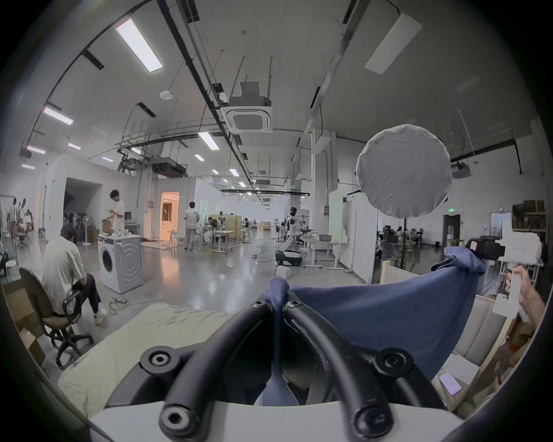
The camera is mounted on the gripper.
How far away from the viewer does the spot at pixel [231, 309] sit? Approximately 1936 mm
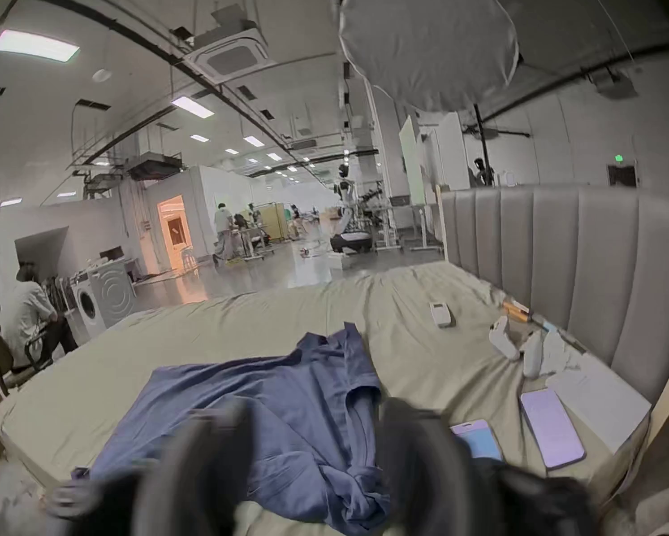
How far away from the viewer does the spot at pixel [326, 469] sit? Approximately 272 mm
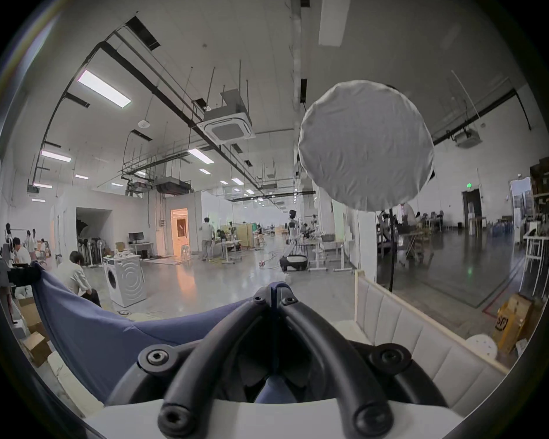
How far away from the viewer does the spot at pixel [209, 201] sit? Approximately 7362 mm
